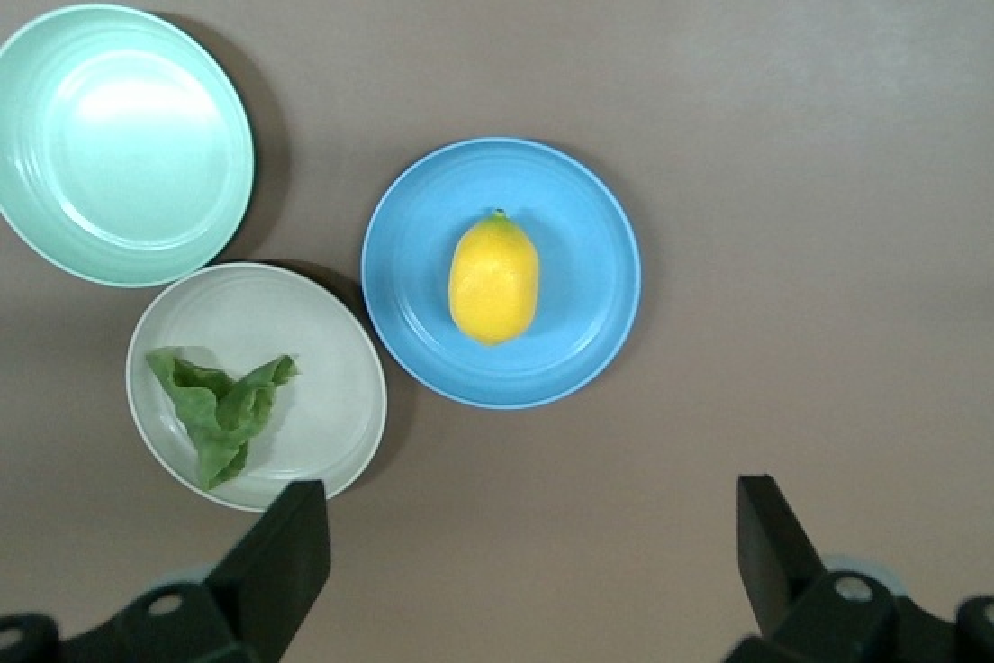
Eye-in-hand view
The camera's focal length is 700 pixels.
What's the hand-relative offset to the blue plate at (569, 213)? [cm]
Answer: Approximately 0.6 cm right, 3.4 cm up and 34.7 cm forward.
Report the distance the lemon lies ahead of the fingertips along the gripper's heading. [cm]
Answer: Close to 29.8 cm.
